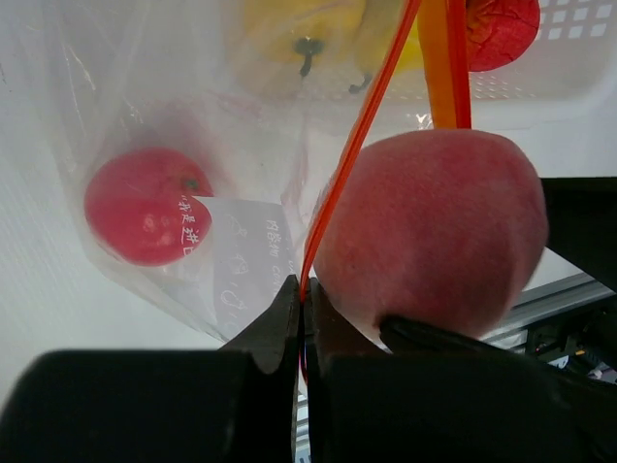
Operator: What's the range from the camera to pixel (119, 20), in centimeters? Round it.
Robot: The estimated depth of pixel (119, 20) from the camera is 25 cm.
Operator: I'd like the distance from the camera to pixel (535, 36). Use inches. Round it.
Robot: From where the picture was taken, pixel (535, 36) is about 10 in away.
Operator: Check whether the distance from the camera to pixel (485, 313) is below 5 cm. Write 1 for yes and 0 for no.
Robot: 0
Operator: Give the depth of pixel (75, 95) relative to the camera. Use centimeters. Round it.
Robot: In camera coordinates, pixel (75, 95) has a depth of 26 cm.
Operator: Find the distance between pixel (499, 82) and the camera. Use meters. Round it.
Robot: The estimated depth of pixel (499, 82) from the camera is 0.26 m.
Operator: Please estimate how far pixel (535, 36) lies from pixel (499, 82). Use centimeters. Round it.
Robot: The distance from pixel (535, 36) to pixel (499, 82) is 4 cm.
